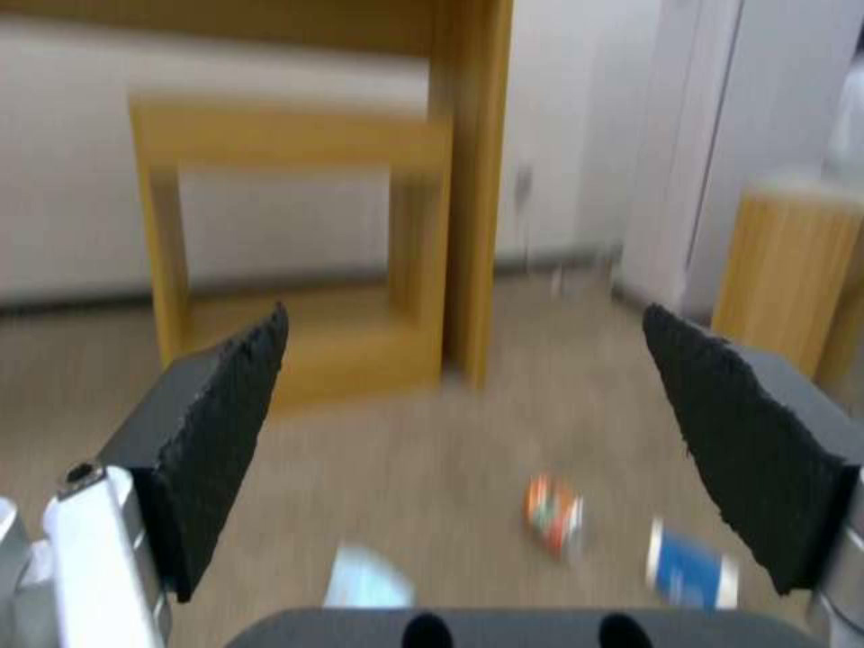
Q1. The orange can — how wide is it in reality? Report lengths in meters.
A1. 0.092 m

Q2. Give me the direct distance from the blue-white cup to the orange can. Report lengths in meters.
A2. 0.194 m

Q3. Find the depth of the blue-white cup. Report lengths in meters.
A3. 0.619 m

